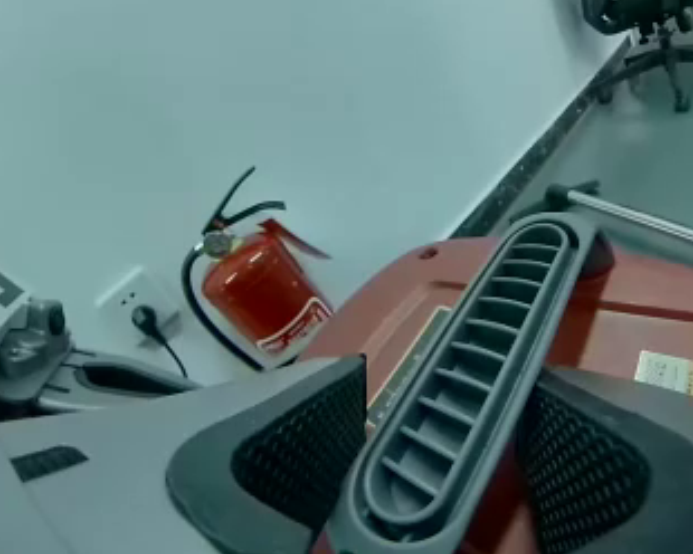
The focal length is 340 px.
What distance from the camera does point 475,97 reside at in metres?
0.733

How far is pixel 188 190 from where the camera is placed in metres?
0.504

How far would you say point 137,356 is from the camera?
1.680ft

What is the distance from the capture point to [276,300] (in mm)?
474

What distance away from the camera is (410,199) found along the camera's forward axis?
0.708 metres

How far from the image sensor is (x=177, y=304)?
53.4 centimetres

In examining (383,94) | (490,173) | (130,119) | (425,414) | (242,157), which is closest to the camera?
(425,414)

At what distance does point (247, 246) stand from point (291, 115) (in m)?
0.248

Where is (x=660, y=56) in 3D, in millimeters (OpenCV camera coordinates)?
(1202, -820, 753)

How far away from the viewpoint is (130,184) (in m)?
0.464

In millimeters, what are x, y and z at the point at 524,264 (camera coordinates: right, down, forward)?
(59, -2, 104)

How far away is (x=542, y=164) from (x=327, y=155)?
755 millimetres

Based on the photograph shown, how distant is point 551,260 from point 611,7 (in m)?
1.316

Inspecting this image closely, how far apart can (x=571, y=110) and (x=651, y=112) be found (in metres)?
0.313

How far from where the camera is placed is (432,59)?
643 mm

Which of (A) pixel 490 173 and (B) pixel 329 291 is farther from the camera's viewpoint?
(A) pixel 490 173

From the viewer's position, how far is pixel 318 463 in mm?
95

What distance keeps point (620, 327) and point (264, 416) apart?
12.1cm

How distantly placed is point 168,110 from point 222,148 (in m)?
0.099

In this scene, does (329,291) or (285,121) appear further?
(329,291)

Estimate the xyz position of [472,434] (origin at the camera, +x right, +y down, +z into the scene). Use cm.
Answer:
(3.0, 4.2, 8.3)

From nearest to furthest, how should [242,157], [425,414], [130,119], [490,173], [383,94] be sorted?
[425,414] < [130,119] < [242,157] < [383,94] < [490,173]
